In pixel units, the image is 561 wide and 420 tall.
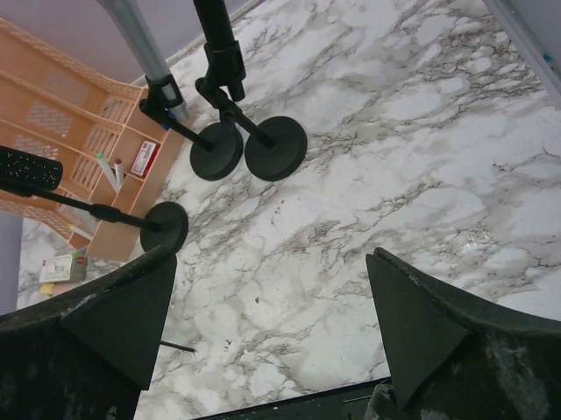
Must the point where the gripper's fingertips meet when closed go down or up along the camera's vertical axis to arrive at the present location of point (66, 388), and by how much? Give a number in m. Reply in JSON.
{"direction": "down", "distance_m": 0.020}

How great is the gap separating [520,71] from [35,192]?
0.64 metres

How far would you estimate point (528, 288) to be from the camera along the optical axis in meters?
0.37

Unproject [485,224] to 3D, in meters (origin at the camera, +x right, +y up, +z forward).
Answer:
(0.241, -0.014, 0.406)

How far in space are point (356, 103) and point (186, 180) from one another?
0.34m

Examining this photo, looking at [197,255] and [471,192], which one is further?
[197,255]

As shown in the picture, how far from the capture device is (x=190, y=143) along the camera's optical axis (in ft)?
2.22

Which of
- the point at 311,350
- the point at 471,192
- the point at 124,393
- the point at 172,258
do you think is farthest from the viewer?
the point at 311,350

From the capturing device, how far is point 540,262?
0.37 metres

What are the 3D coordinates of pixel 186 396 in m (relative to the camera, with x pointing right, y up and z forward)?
(-0.152, -0.289, 0.533)

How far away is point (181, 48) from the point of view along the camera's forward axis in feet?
2.57

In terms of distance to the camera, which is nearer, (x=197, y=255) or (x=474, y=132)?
(x=474, y=132)

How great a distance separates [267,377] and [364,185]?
304 mm

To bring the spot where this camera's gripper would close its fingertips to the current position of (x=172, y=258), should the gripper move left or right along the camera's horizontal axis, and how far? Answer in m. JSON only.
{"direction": "left", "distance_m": 0.042}

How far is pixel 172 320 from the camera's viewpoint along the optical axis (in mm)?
581

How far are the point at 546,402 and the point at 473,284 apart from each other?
0.39m

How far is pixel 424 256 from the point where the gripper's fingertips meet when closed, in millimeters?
335

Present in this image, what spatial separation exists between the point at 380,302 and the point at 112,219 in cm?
51.1

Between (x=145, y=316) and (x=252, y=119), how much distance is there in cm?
54.0

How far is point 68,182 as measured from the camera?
82.6cm

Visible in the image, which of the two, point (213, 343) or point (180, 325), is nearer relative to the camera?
point (213, 343)

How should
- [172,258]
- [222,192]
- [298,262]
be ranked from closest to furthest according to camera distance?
[172,258] → [298,262] → [222,192]

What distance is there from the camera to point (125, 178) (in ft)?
2.11

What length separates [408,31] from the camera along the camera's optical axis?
52.0 cm

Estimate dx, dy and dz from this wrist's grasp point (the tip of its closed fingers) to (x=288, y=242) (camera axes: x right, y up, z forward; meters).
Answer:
(0.014, -0.026, 0.372)

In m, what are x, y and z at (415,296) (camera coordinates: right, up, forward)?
(0.037, -0.023, 0.096)

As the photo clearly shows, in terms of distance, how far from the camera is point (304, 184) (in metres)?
0.53
